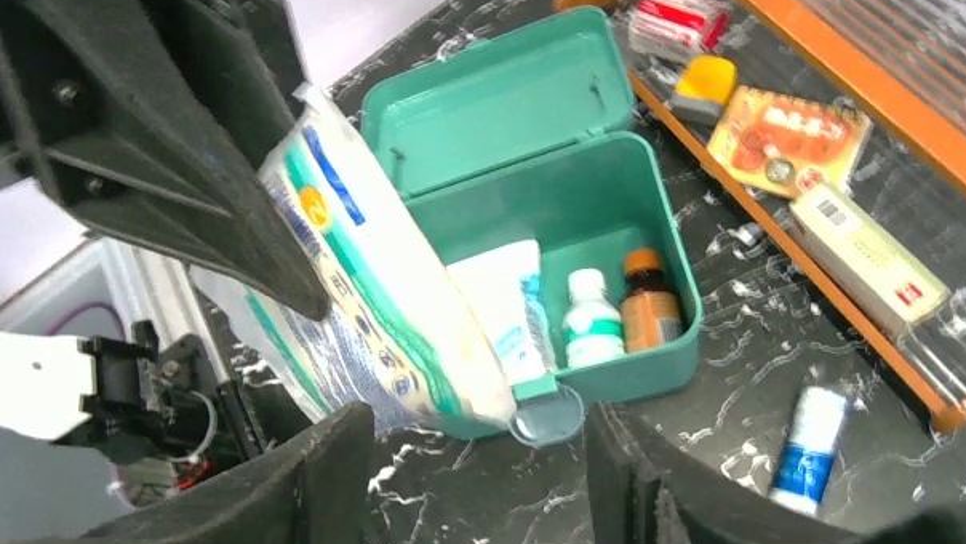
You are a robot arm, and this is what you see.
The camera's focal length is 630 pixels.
What side-to-side motion aligns the claw with the box near (869,263) in cm? Roughly is fine. Spell it out.
Twenty-five centimetres to the right.
How far is the white bottle beyond where the jaws currently end, along the gripper axis in cm? Roughly is fine. Spell it out.
Twenty-two centimetres.
Sideways distance, fingertips to the white bottle in cm? Roughly is fine. Spell it out.
Seven centimetres to the right.
